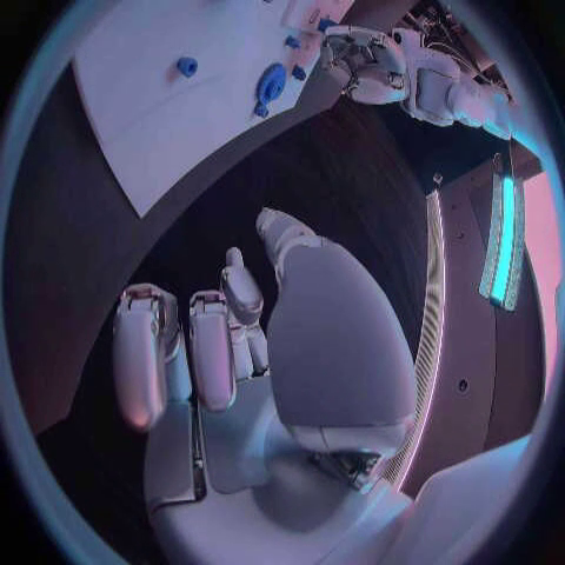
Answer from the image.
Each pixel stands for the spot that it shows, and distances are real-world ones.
Prompt: How far is point (183,121) away from point (186,168)? Roughly is fine. Reply in plain English.
Response: Between point (183,121) and point (186,168), the distance is 7 centimetres.

Prompt: Farther one, point (277,105) or point (183,121)? Reply in plain English.
Response: Comparing point (277,105) with point (183,121), the object at greater depth is point (277,105).

Prompt: I'm wondering how far point (165,233) is from point (277,105). Roughly is fine. Reply in plain English.
Response: The actual distance between point (277,105) and point (165,233) is close to 30 centimetres.

